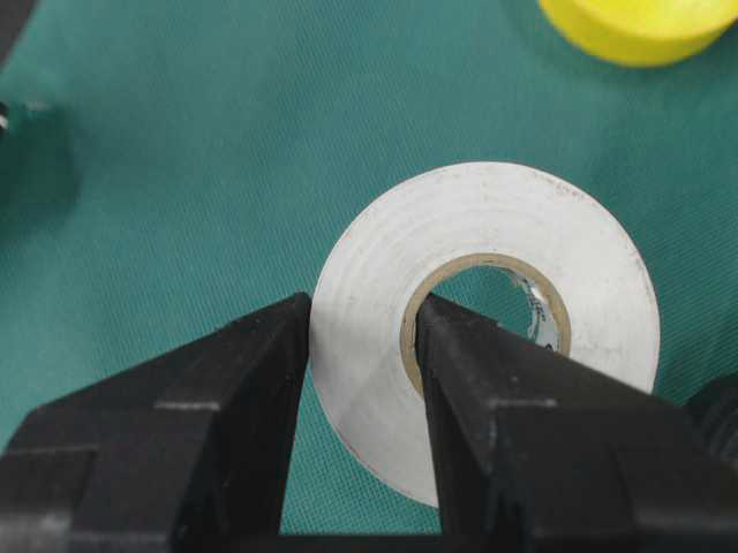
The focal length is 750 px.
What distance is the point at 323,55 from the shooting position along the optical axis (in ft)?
0.788

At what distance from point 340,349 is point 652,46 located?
0.482 ft

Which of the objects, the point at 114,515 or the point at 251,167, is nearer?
the point at 114,515

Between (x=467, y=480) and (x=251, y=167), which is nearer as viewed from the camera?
(x=467, y=480)

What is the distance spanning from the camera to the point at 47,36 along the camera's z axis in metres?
0.240

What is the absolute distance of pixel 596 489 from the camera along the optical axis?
7.8 cm

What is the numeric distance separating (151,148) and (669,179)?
0.164 m

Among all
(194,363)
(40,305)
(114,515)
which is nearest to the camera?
(114,515)

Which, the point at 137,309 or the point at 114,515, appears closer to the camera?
the point at 114,515

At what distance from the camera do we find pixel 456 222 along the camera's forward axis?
0.498 ft

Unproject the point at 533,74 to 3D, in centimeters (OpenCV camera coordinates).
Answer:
(5.4, -6.8, 24.0)

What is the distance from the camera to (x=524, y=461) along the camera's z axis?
0.079m

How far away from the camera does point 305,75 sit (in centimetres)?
23.9

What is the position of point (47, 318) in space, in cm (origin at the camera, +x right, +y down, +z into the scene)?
(-9.7, 1.0, 23.0)

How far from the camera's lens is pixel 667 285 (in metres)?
0.234

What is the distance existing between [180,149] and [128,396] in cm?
15.9

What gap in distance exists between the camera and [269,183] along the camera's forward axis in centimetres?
23.6

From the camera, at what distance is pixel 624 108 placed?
0.784 feet

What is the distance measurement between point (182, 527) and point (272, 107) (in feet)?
0.583

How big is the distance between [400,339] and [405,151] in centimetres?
10.1

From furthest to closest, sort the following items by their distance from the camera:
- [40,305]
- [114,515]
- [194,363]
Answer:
[40,305], [194,363], [114,515]

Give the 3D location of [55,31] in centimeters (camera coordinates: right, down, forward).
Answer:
(-9.9, -8.2, 24.0)

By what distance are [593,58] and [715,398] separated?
112mm
